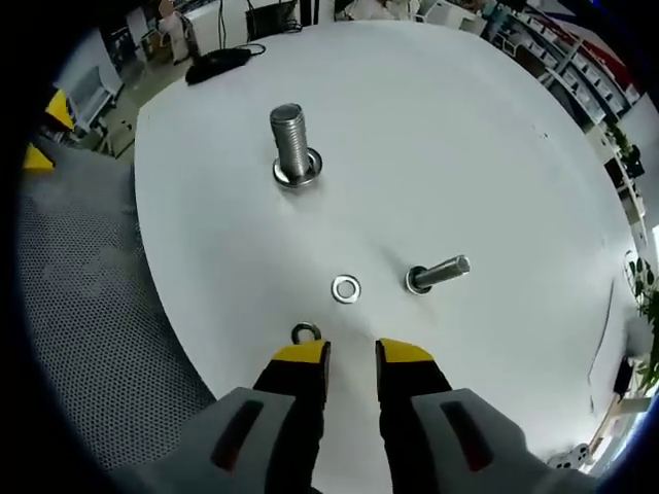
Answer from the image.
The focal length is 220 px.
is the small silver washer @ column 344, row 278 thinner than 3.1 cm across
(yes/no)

yes

